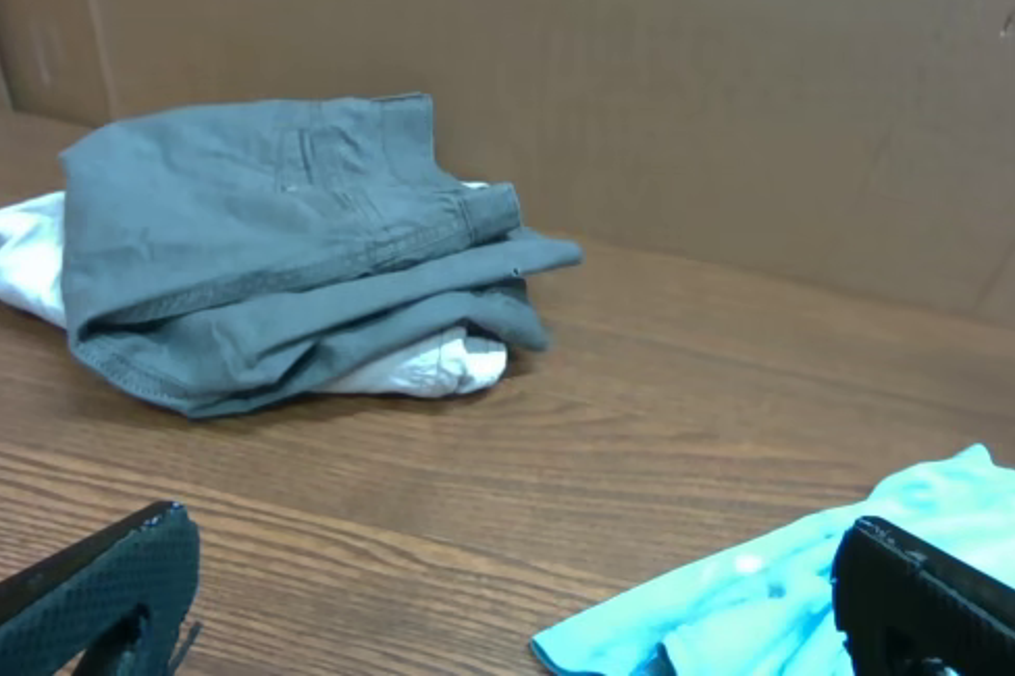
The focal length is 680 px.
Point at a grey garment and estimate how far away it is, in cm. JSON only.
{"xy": [281, 246], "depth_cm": 36.4}
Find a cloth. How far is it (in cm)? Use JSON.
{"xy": [735, 614], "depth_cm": 27.7}
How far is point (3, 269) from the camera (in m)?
0.356
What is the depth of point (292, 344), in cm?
32.4
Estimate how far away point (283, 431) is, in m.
0.340
